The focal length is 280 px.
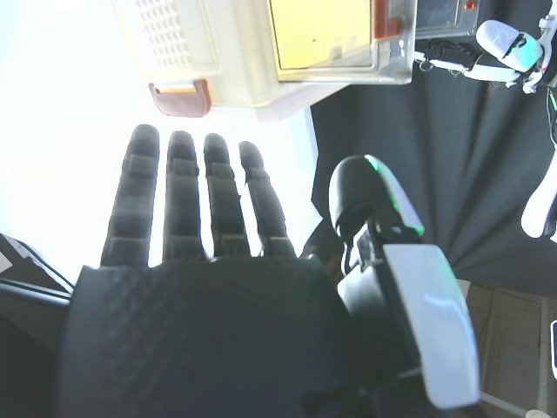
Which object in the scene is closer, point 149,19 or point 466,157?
point 149,19

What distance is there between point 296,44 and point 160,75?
0.112 m

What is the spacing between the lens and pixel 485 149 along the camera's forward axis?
679 mm

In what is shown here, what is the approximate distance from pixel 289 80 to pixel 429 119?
66.0 centimetres

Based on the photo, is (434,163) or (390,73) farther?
(434,163)

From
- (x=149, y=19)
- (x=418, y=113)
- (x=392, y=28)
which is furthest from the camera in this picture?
(x=418, y=113)

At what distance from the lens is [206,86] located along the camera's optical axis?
200 millimetres

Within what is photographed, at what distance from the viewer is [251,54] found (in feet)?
0.575

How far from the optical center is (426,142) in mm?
736

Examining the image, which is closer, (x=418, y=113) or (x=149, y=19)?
(x=149, y=19)

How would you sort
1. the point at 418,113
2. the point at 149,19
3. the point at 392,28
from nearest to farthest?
the point at 392,28 < the point at 149,19 < the point at 418,113

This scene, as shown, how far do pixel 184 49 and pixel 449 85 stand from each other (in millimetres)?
690

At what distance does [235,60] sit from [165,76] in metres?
0.070

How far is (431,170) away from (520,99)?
0.250m

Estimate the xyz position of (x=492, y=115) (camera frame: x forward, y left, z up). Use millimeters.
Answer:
(633, -506, 260)

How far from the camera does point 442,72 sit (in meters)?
0.636

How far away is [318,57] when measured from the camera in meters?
0.171

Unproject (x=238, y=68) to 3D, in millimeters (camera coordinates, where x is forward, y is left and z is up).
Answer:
(179, 27, 102)

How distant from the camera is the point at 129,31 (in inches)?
7.95

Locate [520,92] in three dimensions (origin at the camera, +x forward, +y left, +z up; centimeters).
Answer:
(58.6, -53.9, 29.6)

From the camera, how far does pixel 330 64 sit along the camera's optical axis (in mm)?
169

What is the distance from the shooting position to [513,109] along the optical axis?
60.7cm

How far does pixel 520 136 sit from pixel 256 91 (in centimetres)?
74.5
